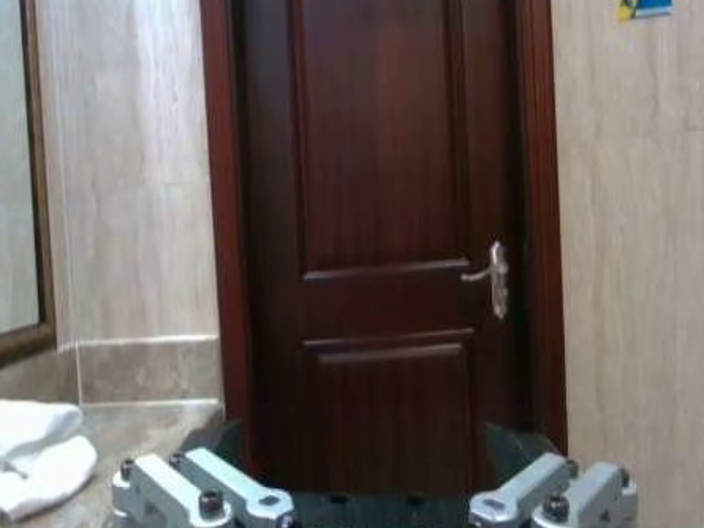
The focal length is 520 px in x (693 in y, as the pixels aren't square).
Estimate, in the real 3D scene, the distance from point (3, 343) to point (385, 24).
1.05 m.

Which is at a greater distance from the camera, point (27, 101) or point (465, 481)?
Point (465, 481).

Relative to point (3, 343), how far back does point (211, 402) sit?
0.24 m.

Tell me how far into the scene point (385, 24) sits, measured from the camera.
1.37 m.

